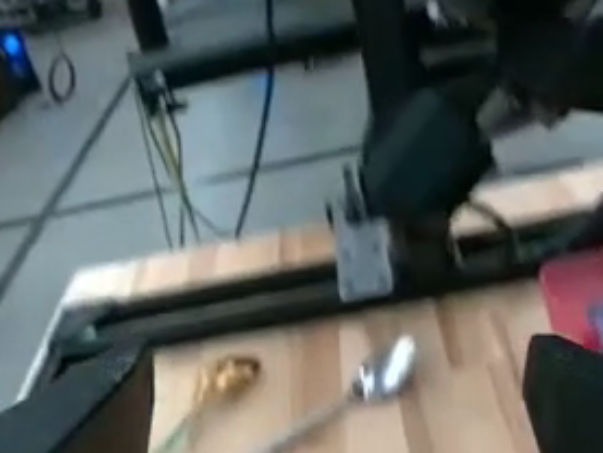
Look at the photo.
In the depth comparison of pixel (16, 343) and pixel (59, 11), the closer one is pixel (16, 343).
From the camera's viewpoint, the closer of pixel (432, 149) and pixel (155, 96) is pixel (432, 149).
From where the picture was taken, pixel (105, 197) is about 337 centimeters away.
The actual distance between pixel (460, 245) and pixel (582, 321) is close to 16 centimeters.
